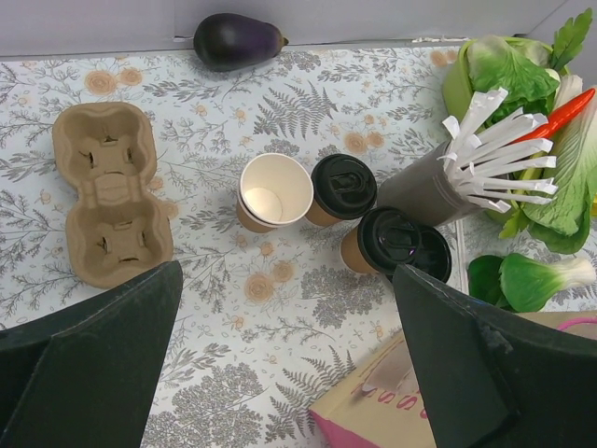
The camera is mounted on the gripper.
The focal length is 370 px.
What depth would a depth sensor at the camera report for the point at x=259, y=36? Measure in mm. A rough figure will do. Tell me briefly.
I'd say 530 mm.

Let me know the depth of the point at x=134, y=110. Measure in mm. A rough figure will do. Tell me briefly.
433 mm or so.

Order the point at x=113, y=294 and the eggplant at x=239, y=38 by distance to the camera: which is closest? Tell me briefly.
The point at x=113, y=294 is in front.

